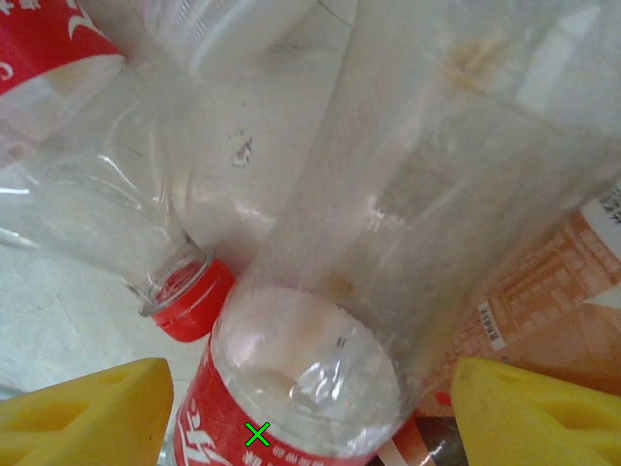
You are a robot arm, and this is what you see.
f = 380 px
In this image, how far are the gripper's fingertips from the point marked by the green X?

0.018 m

